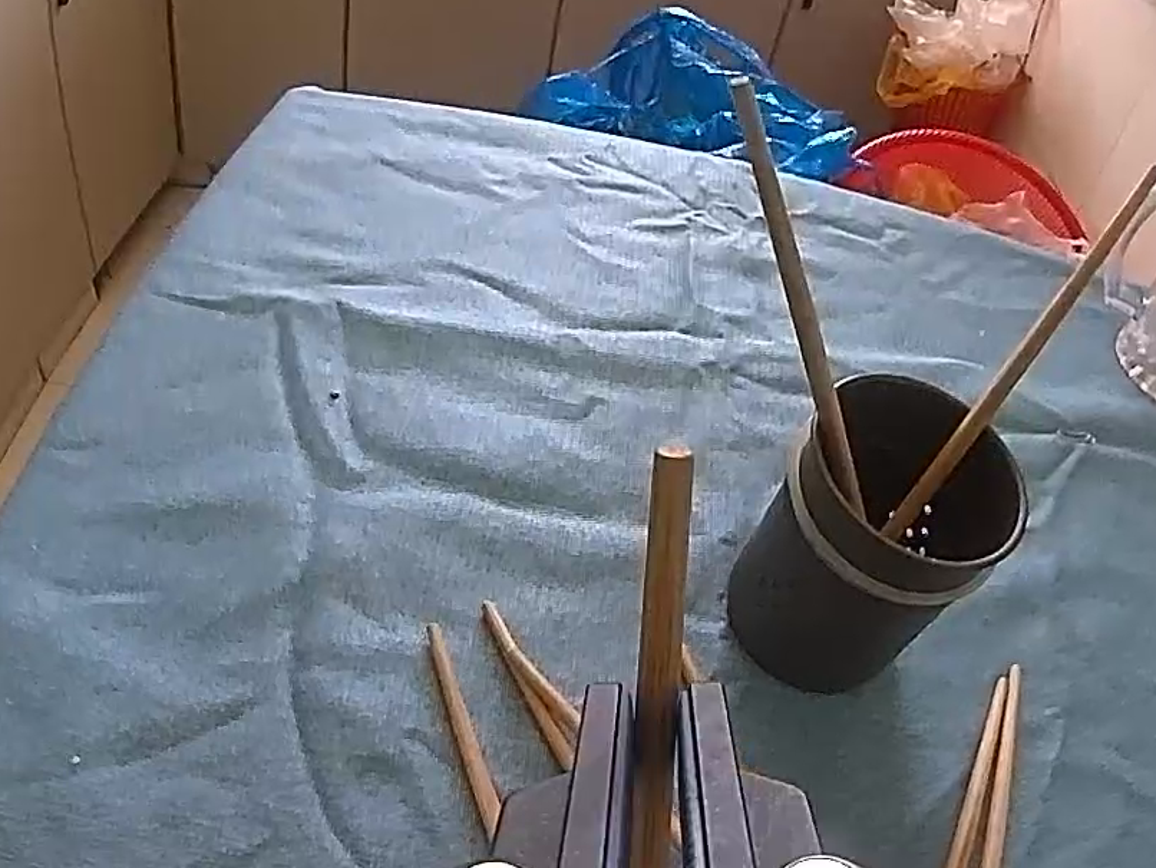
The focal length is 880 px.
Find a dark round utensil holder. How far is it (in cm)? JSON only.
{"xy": [825, 603], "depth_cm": 29.3}
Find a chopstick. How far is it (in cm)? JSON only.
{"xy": [1017, 363], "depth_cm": 29.4}
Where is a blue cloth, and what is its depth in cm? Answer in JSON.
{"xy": [387, 396], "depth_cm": 37.9}
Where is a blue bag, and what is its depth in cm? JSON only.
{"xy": [666, 72], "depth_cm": 87.7}
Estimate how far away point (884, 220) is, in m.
0.57
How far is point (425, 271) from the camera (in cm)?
43.8
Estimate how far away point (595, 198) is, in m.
0.51
